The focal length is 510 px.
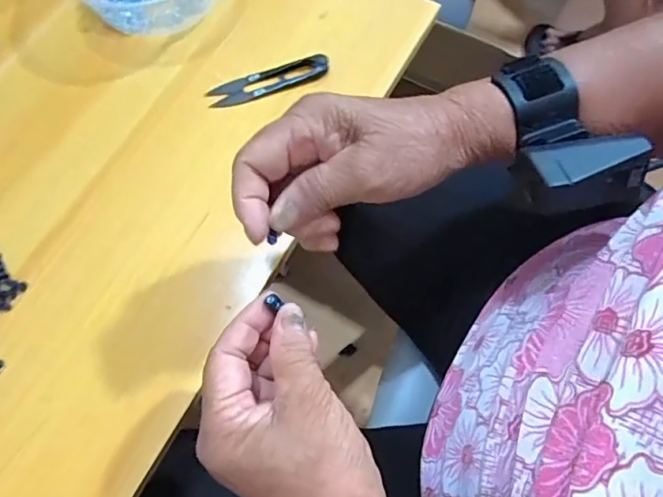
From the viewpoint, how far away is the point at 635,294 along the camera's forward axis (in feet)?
0.729

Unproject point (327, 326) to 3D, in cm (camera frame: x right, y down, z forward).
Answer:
(-0.6, 13.2, 84.8)

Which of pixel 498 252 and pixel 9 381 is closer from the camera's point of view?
pixel 9 381

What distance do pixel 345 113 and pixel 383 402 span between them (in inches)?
12.08

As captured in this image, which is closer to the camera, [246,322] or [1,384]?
[246,322]

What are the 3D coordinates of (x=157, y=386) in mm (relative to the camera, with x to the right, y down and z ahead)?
(-117, 93, 341)

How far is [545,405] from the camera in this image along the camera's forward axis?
0.799 feet

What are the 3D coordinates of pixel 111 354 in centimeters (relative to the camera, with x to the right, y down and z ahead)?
(-15.1, 7.3, 34.9)

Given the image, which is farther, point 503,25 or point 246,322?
point 503,25

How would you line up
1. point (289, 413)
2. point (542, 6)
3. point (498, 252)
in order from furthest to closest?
1. point (542, 6)
2. point (498, 252)
3. point (289, 413)

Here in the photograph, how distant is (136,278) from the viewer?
364mm

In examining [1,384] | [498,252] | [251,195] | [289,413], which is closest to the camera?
[289,413]

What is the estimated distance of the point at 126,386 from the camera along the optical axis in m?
0.341

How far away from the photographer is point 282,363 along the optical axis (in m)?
0.258

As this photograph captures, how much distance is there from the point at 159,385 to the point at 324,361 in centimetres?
51.8

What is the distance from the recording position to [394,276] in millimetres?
440

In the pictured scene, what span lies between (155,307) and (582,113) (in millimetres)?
298

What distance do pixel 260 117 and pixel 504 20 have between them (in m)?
0.872

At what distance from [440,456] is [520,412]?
0.244 feet

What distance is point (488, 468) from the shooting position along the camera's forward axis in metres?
0.262

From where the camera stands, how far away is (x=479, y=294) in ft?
1.384

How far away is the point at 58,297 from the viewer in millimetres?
360

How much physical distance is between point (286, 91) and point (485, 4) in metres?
0.842
